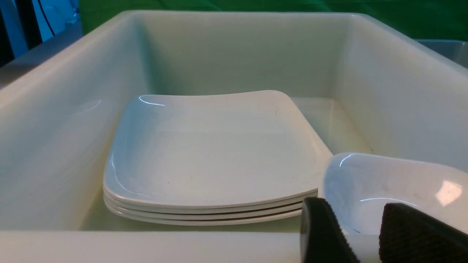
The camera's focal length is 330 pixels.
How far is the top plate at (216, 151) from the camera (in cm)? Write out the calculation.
Physical size ≈ 23.3 cm
Opposite edges: (109, 154), (325, 146)
Size in pixels = √((325 − 109)² + (154 − 146)²) = 216 px
Distance = focal length × physical size ÷ size in pixels = 330 × 23.3 ÷ 216 = 35.6 cm
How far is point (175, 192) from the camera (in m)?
0.314
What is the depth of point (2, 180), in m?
0.225
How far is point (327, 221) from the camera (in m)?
0.095
